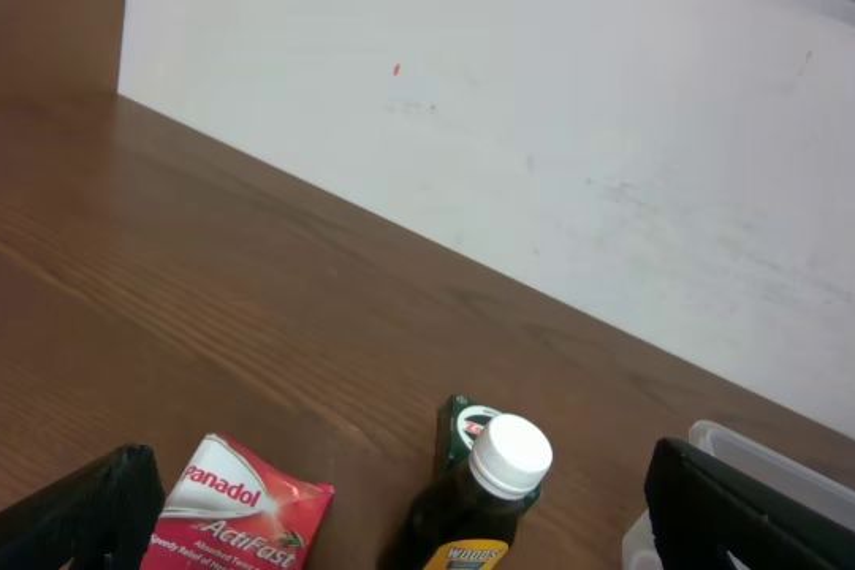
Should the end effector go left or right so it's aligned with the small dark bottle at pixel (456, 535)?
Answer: right
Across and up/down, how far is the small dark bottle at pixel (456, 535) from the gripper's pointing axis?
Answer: right 2.8 cm, down 11.8 cm
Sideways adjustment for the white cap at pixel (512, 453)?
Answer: right 4.8 cm
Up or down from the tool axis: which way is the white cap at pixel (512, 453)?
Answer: down
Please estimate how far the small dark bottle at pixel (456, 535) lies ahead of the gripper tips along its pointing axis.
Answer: 7.8 cm
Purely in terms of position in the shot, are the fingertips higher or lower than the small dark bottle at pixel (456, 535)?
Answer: higher
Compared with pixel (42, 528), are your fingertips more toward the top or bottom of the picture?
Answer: top
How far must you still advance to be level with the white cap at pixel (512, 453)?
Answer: 8.3 cm
